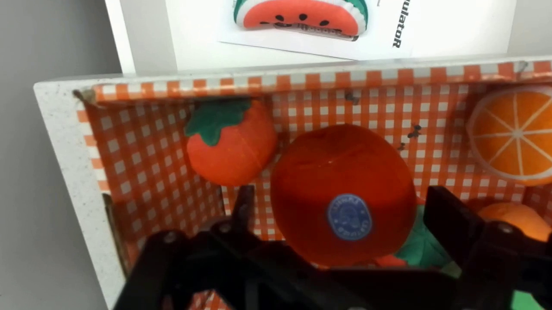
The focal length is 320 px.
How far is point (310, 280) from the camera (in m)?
0.08
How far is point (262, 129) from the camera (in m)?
0.18
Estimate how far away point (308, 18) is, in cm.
30.4
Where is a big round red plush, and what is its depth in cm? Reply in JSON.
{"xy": [336, 181], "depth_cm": 15.6}
